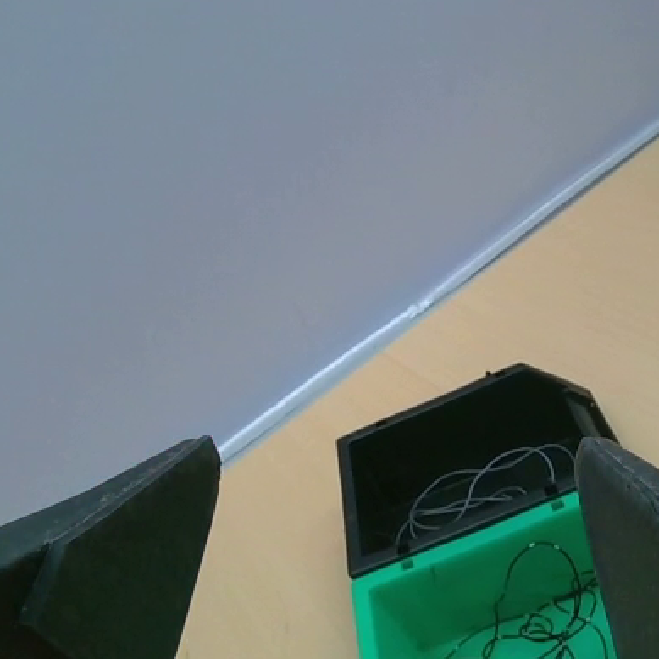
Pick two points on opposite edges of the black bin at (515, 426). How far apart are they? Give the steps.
True size ~ 18.7 cm
Edge pixels: (344, 508), (597, 405)
Apparent size = sqrt((597 - 344)**2 + (508 - 405)**2) = 273 px
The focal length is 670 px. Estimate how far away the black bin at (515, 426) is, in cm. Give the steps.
Distance = focal length * true size / apparent size = 670 * 18.7 / 273 = 45.9 cm
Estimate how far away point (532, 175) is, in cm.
74.5
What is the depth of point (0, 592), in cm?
7.3
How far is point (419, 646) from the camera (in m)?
0.395
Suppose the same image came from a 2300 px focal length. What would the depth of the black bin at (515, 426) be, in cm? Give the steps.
Distance = focal length * true size / apparent size = 2300 * 18.7 / 273 = 157.5 cm
